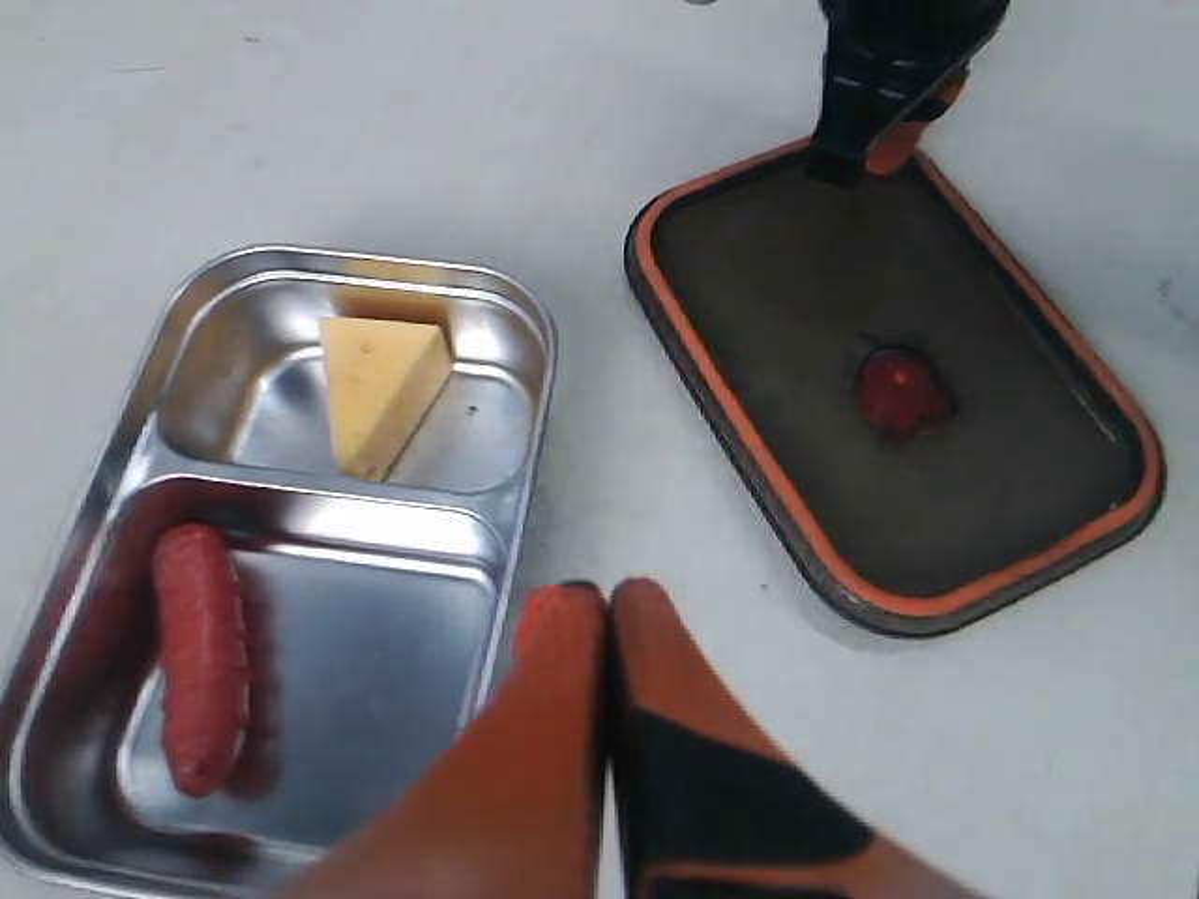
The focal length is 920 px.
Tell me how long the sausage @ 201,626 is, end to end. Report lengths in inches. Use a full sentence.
The estimated length of the sausage @ 201,626 is 3.7 inches.

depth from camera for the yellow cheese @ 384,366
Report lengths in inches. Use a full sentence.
The distance from the camera to the yellow cheese @ 384,366 is 14.4 inches.

